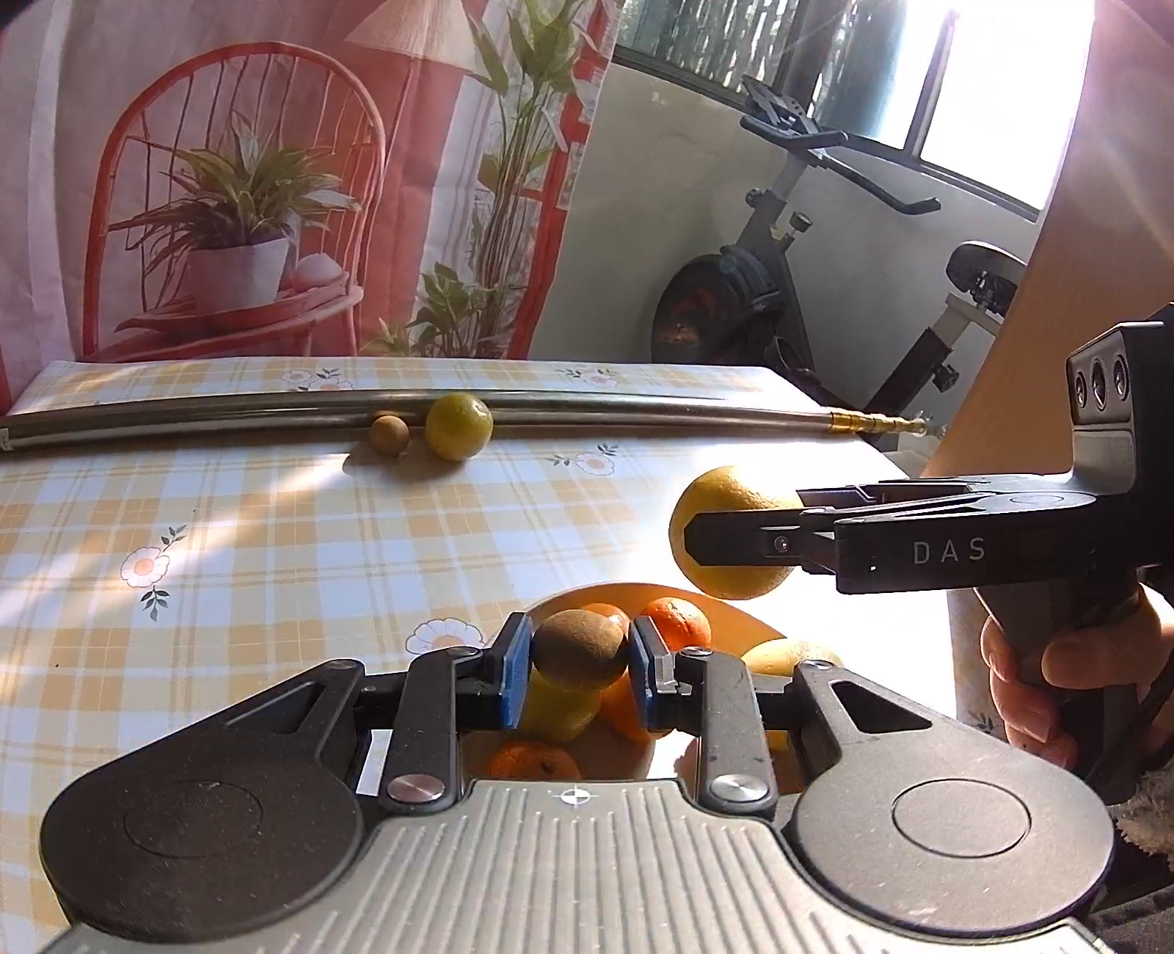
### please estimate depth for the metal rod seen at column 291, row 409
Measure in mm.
344 mm

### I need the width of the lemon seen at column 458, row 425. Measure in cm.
4.7 cm

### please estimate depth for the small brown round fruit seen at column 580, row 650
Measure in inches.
5.3 in

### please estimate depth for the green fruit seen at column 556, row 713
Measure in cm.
19.7 cm

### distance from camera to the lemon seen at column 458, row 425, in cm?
35.8 cm

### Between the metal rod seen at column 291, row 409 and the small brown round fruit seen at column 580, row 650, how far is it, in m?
0.307 m

